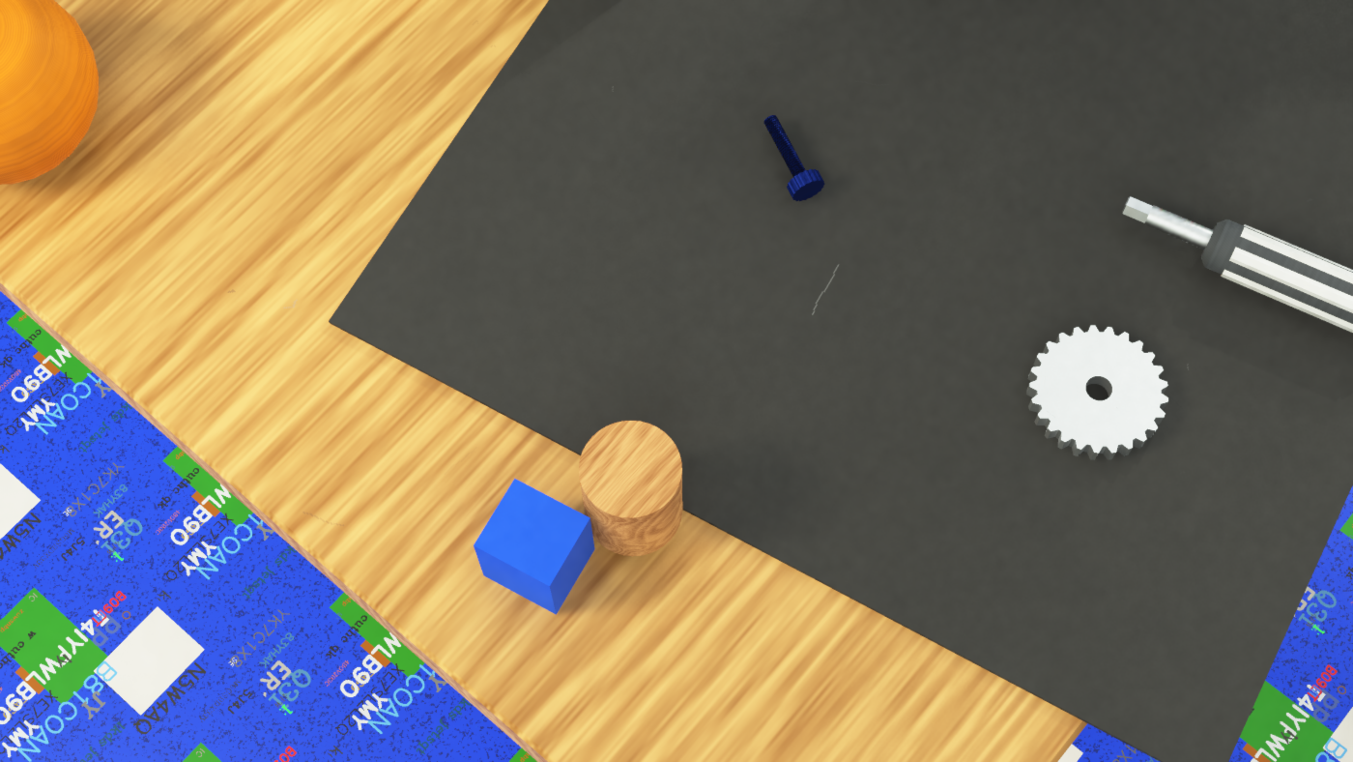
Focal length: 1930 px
Input: i need the depth for the cylinder at <632, 487>
[inches] Roughly is fine. Number only.
Output: 27
Input: What is the depth value of the bolt at <802, 177> in inches? Roughly is fine. Number only.
Output: 30
Input: What distance is the block at <534, 545> from the camera at in inches? Roughly is fine. Number only.
Output: 27
Input: The gear at <1088, 415> — depth in inches? Roughly is fine. Number only.
Output: 29
Input: Measure the surface at <647, 458> to the surface at <1321, 200>, straight line. [inches] Roughly is fine. Number only.
Output: 12
Input: Let me know the depth of the surface at <690, 666>. [inches] Roughly is fine. Number only.
Output: 28
Input: Taking the surface at <960, 539> as the reference, how far behind it is the surface at <62, 374> in depth in inches? Roughly is fine. Number only.
Output: 27
